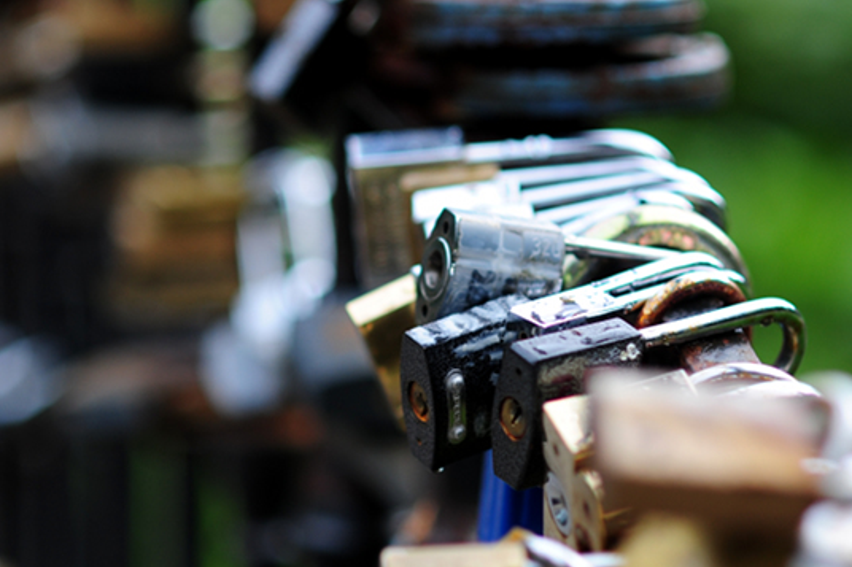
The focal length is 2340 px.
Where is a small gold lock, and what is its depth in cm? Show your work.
Position in the image: (701, 459)
Edges: (593, 426), (817, 493)
Span in the image = sqrt((817 - 593)^2 + (493 - 426)^2) = 234 px
Actual span: about 4.1 cm
Distance = focal length * actual span / span in the image = 2340 * 4.1 / 234 = 41.0 cm
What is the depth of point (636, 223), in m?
0.540
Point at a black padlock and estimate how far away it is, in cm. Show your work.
Position in the image: (488, 345)
Edges: (406, 412), (704, 253)
Span in the image = sqrt((704 - 406)^2 + (412 - 253)^2) = 338 px
Actual span: about 7.4 cm
Distance = focal length * actual span / span in the image = 2340 * 7.4 / 338 = 51.2 cm
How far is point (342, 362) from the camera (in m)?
0.762
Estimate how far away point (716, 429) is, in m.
0.410
